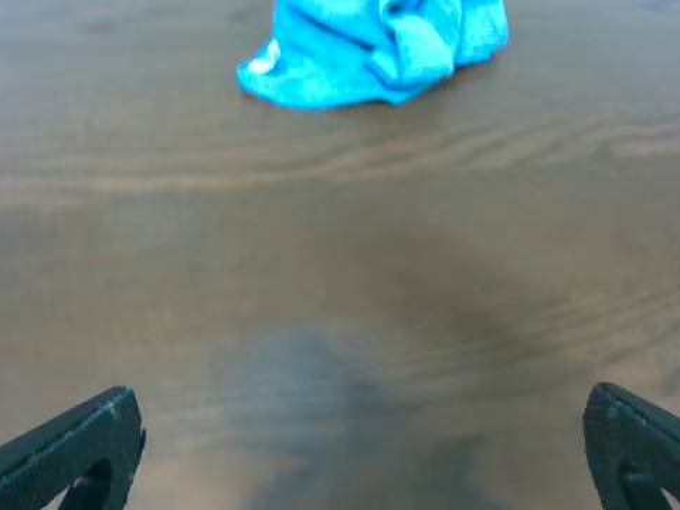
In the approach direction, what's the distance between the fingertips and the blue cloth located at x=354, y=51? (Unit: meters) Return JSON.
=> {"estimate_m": 0.342}
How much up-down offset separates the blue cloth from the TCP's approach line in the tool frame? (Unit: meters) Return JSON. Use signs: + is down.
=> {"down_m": -0.065}
